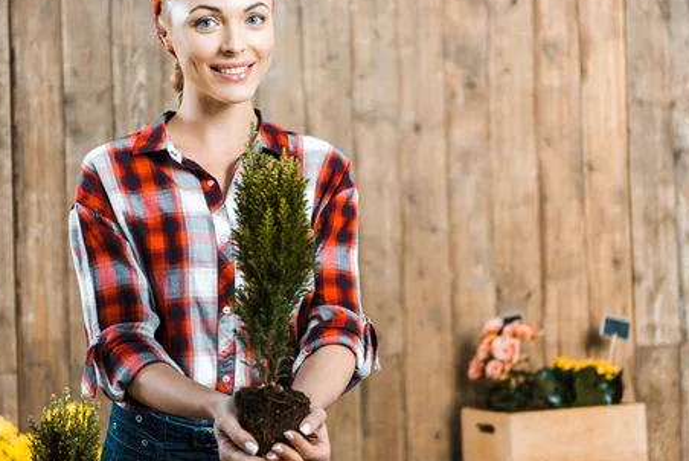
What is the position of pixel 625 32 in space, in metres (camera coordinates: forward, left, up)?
(4.01, -0.93, 0.65)

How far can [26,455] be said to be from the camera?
2.97 metres

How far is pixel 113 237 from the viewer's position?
1414mm

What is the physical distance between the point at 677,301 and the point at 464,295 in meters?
0.76

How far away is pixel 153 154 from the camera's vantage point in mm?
1460

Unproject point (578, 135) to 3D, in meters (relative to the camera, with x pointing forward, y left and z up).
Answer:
(3.97, -0.76, 0.31)

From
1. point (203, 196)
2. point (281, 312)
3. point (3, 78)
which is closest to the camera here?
point (281, 312)

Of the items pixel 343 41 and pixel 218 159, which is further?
pixel 343 41

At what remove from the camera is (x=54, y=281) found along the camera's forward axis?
3568mm

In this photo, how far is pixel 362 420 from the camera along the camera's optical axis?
12.4 ft

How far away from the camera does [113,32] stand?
11.8 ft

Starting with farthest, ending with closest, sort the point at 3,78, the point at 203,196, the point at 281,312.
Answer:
the point at 3,78
the point at 203,196
the point at 281,312

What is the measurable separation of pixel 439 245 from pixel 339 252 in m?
2.38

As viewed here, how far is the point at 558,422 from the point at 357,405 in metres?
0.62

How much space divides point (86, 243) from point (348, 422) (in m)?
2.41

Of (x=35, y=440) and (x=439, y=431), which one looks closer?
(x=35, y=440)

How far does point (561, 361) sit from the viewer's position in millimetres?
3740

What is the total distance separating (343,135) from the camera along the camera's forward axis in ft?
12.3

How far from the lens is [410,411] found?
3.80 m

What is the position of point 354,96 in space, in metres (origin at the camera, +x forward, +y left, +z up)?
(3.76, -0.03, 0.41)

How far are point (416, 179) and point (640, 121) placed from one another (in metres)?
0.81

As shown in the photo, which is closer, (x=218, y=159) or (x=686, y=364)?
(x=218, y=159)

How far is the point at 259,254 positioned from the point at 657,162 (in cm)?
311
